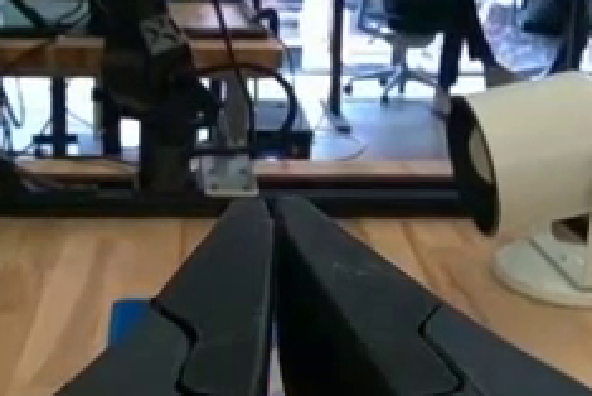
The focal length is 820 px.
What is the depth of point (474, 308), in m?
0.581
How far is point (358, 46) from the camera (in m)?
4.117
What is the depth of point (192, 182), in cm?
76.4
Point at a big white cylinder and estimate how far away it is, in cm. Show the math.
Location: (540, 127)
Opposite edges: (557, 76), (590, 206)
Apparent size = √((590 - 557)² + (206 - 76)²) = 134 px
Actual size ≈ 9.4 cm
Distance = focal length · actual size / apparent size = 820 · 9.4 / 134 = 57.5 cm
